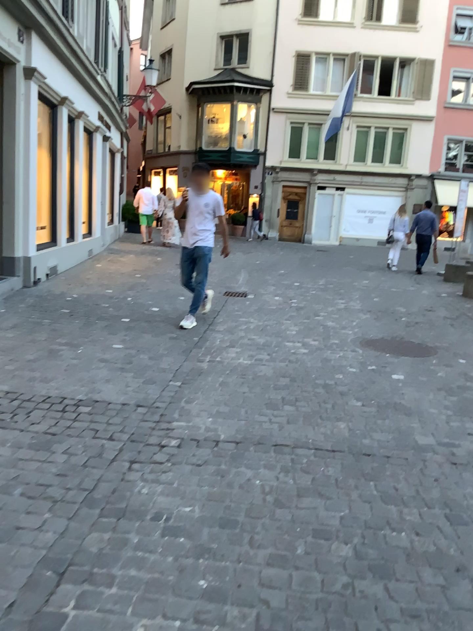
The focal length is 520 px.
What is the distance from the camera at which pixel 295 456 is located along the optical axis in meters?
2.81

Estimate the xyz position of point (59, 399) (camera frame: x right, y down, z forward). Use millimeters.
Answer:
(-1141, 586, 3395)

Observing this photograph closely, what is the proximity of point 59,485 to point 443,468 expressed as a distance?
6.32ft

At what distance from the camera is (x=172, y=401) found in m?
3.52

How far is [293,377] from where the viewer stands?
4133 millimetres

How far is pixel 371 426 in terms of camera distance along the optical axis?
3.25 meters

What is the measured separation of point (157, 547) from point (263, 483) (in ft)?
2.19

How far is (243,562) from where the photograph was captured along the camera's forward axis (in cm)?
195

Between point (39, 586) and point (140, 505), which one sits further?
point (140, 505)

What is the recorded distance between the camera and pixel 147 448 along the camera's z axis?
2834 mm

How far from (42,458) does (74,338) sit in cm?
225

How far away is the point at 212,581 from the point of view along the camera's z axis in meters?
1.84

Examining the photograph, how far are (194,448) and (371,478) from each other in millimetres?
938

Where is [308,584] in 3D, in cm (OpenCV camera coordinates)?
(25, 97, 185)

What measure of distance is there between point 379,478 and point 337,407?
0.96 meters

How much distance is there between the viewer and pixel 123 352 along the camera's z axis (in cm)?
450

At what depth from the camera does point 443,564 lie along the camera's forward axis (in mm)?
1999

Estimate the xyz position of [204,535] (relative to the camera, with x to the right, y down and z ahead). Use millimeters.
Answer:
(-124, 906, 2102)

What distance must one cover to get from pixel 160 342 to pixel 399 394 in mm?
2192
